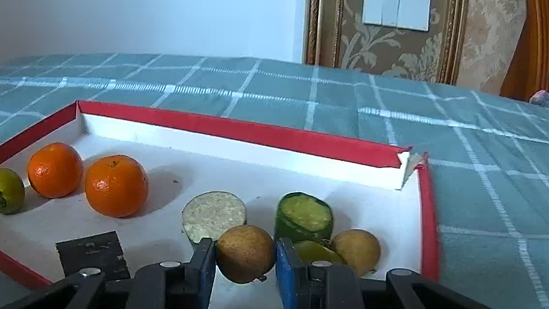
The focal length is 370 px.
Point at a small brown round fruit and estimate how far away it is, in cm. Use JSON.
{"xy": [245, 254], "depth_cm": 13.3}
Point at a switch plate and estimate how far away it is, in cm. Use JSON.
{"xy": [395, 9], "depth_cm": 74.4}
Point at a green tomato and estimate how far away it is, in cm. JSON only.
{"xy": [3, 190], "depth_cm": 21.9}
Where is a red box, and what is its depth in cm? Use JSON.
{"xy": [239, 128], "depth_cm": 30.0}
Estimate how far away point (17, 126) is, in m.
0.369
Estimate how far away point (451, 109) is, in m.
0.446
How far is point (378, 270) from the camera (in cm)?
20.2
